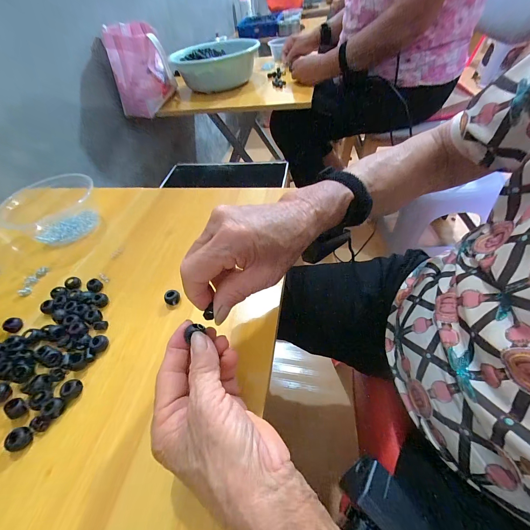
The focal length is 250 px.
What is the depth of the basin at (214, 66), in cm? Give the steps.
Opposite edges: (168, 63), (260, 44)
Actual span ~ 31.8 cm
Span in pixels = sqrt((260 - 168)**2 + (63 - 44)**2) = 94 px
Depth = focal length * actual span / span in pixels = 250 * 31.8 / 94 = 84.6 cm
